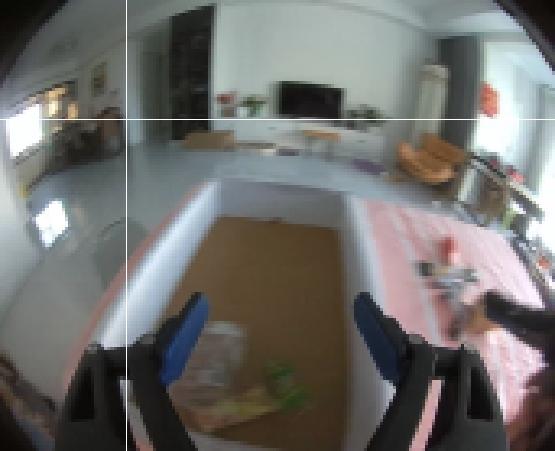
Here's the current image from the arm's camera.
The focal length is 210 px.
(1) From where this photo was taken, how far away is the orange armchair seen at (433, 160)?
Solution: 69.2 inches
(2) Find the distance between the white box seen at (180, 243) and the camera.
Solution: 13.3 inches
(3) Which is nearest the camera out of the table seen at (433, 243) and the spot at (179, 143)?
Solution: the table seen at (433, 243)
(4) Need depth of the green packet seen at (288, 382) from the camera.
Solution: 8.8 inches
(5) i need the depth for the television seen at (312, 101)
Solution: 92.7 inches
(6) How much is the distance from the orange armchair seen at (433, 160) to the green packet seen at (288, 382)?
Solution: 97.4 inches
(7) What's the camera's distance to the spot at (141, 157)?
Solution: 99.7 inches
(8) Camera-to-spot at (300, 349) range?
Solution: 10.4 inches
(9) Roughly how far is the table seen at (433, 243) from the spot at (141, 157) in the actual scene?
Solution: 136.2 inches
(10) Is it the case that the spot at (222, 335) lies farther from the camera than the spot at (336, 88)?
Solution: no
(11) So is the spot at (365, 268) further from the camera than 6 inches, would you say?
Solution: yes
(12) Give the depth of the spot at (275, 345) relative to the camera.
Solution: 10.4 inches
